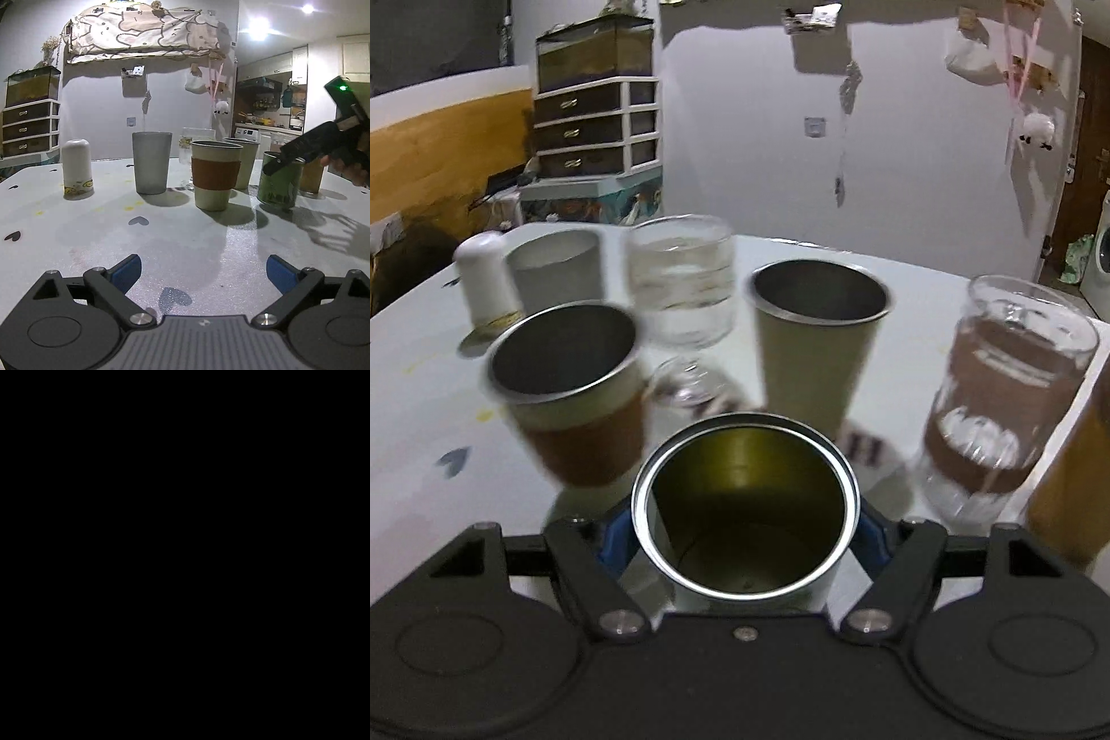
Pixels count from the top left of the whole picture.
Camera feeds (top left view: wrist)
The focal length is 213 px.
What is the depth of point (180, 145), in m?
0.411
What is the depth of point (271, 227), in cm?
30.3
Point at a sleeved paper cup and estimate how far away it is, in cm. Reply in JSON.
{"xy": [215, 176], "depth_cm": 31.1}
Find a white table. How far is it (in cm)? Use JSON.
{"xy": [90, 242], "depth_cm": 22.7}
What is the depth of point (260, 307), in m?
0.162
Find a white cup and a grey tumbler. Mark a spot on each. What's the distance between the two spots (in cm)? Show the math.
White cup: at (77, 169), depth ≈ 35.2 cm
Grey tumbler: at (151, 162), depth ≈ 36.3 cm
Gap in the image plane ≈ 15.1 cm
Depth gap = 36.3 - 35.2 = 1.1 cm
Total distance = sqrt(gap in the image plane^2 + depth gap^2) = sqrt(15.1^2 + 1.1^2) = 15.1 cm
